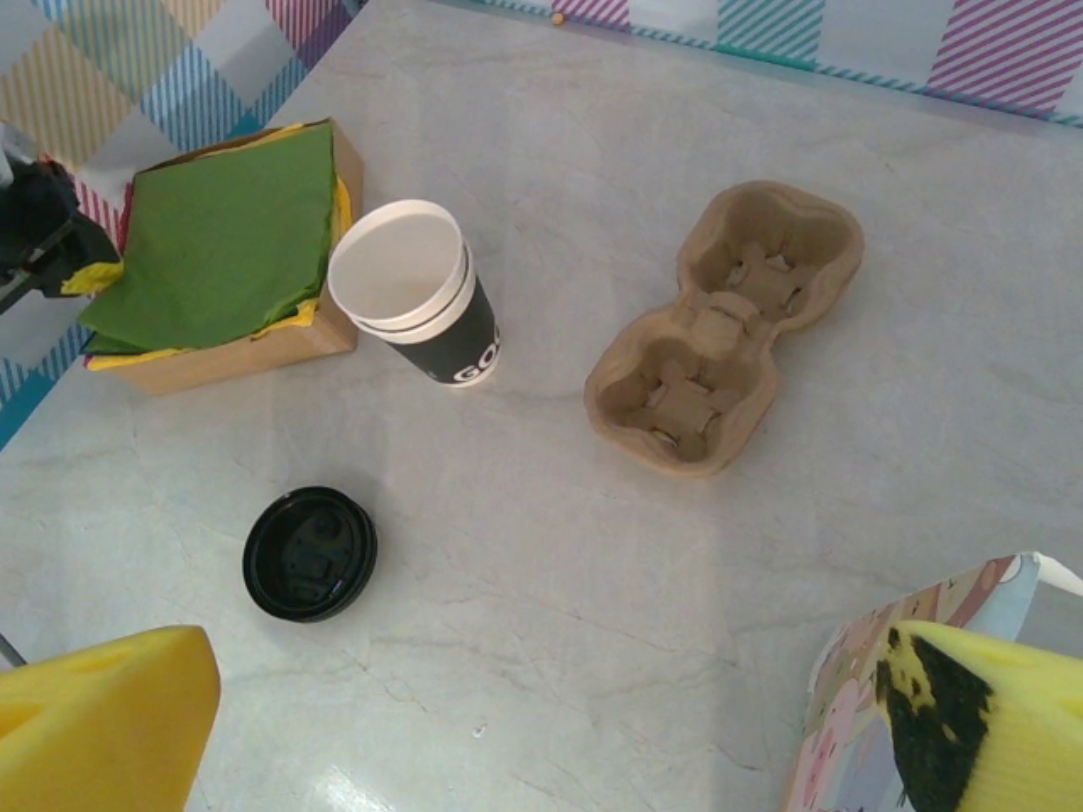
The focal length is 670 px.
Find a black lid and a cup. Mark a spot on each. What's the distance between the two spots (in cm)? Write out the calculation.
Black lid: pixel (310, 550), depth ≈ 46.5 cm
Cup: pixel (403, 279), depth ≈ 43.2 cm
Gap across the image ≈ 19.7 cm
Depth gap = 46.5 - 43.2 = 3.3 cm
Straight-line distance = √(gap across the image² + depth gap²) = √(19.7² + 3.3²) = 20.0 cm
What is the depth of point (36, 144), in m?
0.565
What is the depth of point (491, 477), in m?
0.470
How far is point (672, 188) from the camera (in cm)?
52.5
